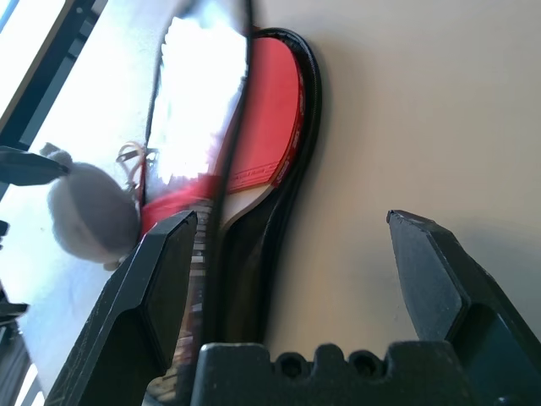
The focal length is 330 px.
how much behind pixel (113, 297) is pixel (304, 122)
The gap is 135 mm.
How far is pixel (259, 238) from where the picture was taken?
200 mm from the camera.
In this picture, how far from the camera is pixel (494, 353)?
Roughly 69 mm.
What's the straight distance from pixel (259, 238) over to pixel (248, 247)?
Roughly 9 mm in a straight line.
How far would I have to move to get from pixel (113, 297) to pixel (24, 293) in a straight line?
About 481 mm.
